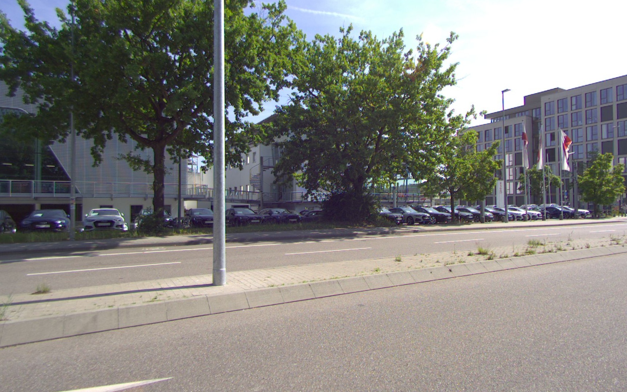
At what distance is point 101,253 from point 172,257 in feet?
9.11

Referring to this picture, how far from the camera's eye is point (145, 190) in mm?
33211

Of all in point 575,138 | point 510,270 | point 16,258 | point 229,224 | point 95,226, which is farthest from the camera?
point 575,138

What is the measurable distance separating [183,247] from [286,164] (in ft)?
36.7

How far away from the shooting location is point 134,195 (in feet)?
108

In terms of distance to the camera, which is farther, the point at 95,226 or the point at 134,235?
the point at 95,226

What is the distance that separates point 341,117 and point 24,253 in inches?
564

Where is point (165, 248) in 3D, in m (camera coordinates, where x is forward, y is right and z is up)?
(11.61, -4.84, -1.64)

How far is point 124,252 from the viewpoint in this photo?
10.4 meters

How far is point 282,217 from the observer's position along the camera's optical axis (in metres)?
23.1

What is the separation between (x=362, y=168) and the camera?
2409 centimetres

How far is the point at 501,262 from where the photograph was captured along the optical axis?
24.7 feet

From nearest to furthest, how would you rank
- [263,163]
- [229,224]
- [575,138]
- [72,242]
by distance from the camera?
[72,242], [229,224], [263,163], [575,138]

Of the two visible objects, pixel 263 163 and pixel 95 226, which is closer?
pixel 95 226

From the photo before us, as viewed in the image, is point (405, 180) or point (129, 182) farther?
point (405, 180)

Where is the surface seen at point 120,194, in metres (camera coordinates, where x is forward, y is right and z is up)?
(30.79, -16.79, 0.17)

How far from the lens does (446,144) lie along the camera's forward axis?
83.1 feet

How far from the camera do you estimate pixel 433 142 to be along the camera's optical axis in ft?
83.8

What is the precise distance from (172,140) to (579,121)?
90.3 metres

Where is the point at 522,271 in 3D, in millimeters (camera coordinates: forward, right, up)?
(6926, 3992, -1390)

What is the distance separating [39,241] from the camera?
12471 mm

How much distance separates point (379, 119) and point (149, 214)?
1328cm

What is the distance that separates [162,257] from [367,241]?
23.9ft
